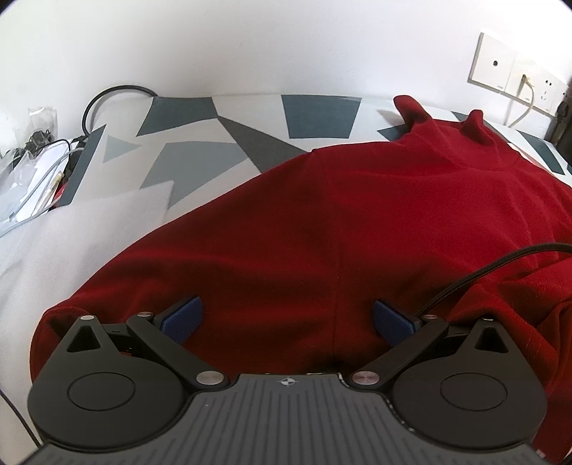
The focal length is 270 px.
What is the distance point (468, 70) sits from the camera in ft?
0.880

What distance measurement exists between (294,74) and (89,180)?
0.275 meters

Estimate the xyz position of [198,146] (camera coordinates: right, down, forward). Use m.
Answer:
(-0.088, -0.089, 0.243)

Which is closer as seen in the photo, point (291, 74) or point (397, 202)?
point (397, 202)

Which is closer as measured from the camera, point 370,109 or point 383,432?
point 383,432

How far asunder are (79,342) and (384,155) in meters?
0.230

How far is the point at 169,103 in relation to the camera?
0.294m

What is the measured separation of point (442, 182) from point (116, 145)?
34.3 centimetres

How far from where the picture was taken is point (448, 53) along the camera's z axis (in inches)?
9.98

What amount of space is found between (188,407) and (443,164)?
0.814 feet

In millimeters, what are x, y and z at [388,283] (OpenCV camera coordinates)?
(56, 26, 140)

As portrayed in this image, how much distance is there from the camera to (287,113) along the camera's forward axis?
0.277 meters

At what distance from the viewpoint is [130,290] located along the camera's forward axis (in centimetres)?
13.6

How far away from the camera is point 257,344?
12.5 cm

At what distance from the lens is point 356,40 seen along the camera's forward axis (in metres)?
0.257

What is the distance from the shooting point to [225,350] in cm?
12.3

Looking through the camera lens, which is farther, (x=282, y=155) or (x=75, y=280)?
(x=282, y=155)

